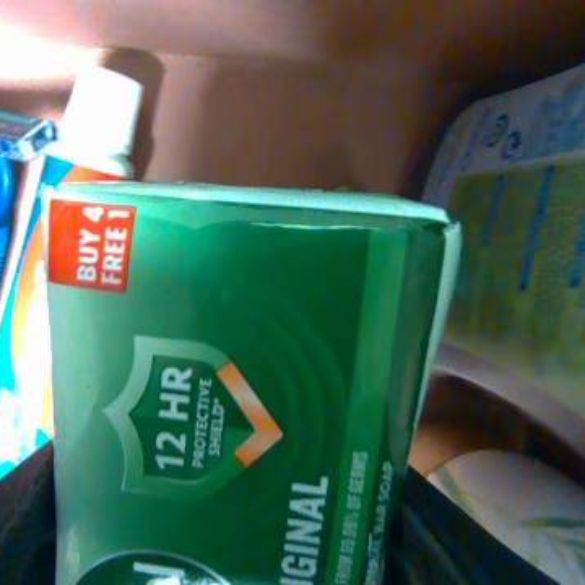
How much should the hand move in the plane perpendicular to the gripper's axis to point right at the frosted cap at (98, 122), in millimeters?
29 mm to the left, 55 mm up
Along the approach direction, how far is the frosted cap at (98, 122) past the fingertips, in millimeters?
59 mm
